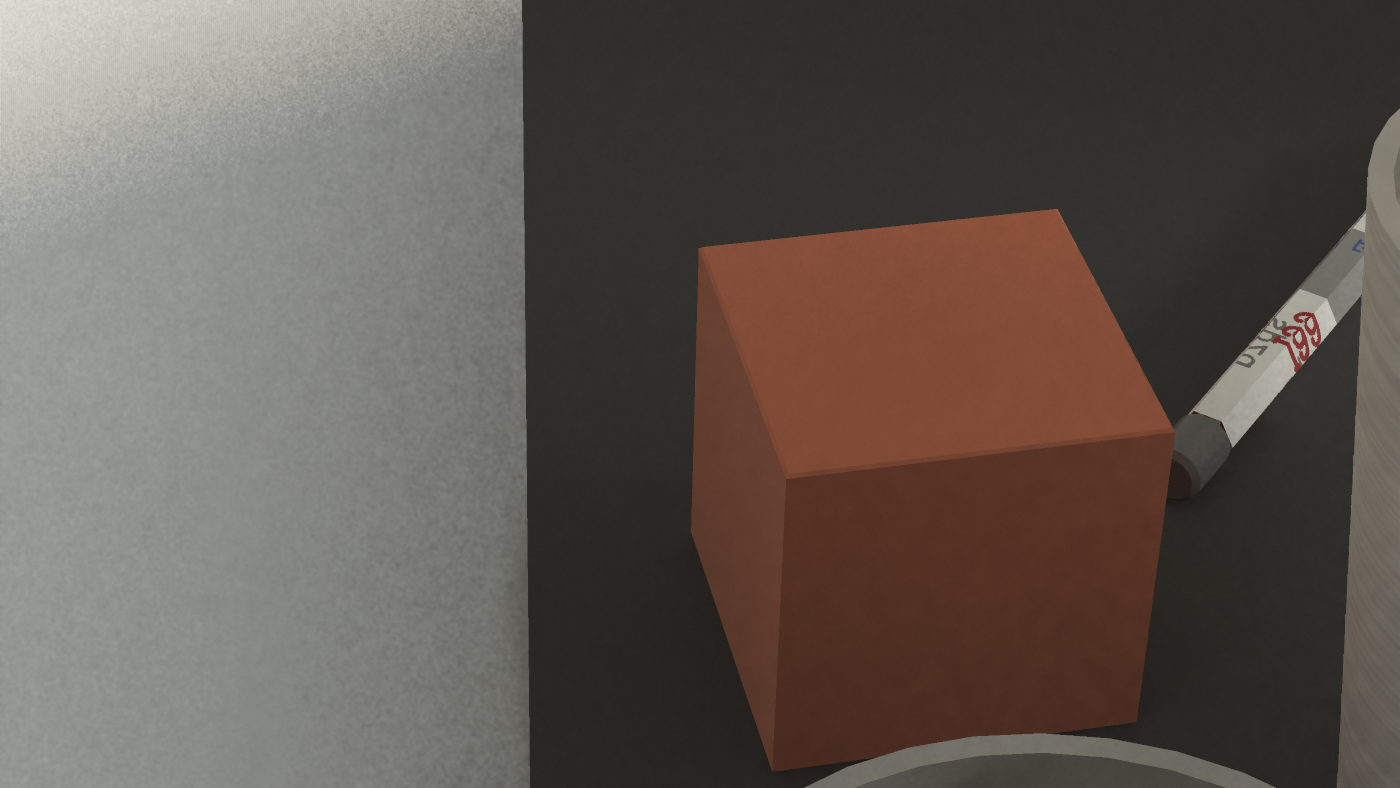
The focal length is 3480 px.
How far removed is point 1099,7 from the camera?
25.62 inches

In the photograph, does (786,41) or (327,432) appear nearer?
(327,432)

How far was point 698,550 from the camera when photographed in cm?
52.1

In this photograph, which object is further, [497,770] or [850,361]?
[850,361]

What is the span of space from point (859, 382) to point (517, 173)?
10.7 cm

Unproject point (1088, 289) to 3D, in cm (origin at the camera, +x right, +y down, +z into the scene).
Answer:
(5.4, -1.5, 48.7)

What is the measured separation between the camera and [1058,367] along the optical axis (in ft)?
1.550

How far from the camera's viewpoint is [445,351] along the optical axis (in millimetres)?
372

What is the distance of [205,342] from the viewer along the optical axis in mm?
332

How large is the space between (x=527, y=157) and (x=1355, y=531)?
0.210m

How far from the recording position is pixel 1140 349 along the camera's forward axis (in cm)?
56.6

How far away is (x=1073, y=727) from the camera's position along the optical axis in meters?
0.492

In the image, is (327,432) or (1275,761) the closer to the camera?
(327,432)

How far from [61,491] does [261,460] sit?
0.032m

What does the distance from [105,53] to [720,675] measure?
21.7cm

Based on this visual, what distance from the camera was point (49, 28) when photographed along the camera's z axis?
295 mm

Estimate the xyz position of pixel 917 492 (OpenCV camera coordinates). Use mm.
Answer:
(29, 13, 459)

